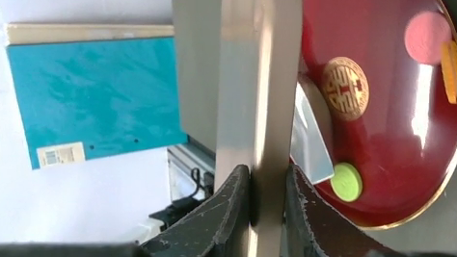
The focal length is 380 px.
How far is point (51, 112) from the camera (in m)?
0.718
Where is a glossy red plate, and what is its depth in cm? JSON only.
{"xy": [399, 132], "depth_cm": 37.1}
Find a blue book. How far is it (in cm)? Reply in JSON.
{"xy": [95, 99], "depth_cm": 75.0}
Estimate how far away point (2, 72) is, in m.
0.677
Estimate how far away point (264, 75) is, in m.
0.125
